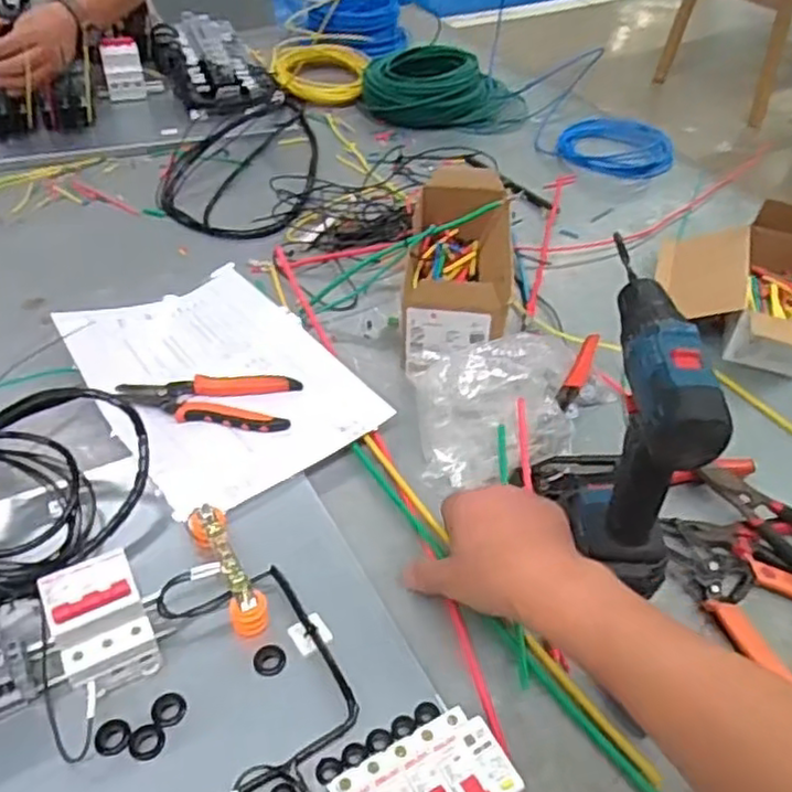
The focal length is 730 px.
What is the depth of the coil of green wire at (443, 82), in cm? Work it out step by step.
Endpoints: (361, 99), (524, 101)
Actual span ≈ 26.2 cm
Span in pixels = √((524 - 361)² + (101 - 99)²) = 163 px
Distance = focal length · actual span / span in pixels = 730 · 26.2 / 163 = 117.3 cm
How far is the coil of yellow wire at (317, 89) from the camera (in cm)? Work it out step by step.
Endpoints: (270, 63), (362, 82)
Actual span ≈ 16.0 cm
Span in pixels = √((362 - 270)² + (82 - 63)²) = 94 px
Distance = focal length · actual span / span in pixels = 730 · 16.0 / 94 = 124.3 cm
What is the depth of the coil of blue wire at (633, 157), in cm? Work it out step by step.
Endpoints: (558, 136), (673, 161)
Actual span ≈ 18.2 cm
Span in pixels = √((673 - 558)² + (161 - 136)²) = 118 px
Distance = focal length · actual span / span in pixels = 730 · 18.2 / 118 = 112.6 cm
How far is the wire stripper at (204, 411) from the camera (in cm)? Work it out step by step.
Endpoints: (115, 388), (301, 390)
Actual span ≈ 17.6 cm
Span in pixels = √((301 - 115)² + (390 - 388)²) = 186 px
Distance = focal length · actual span / span in pixels = 730 · 17.6 / 186 = 69.1 cm
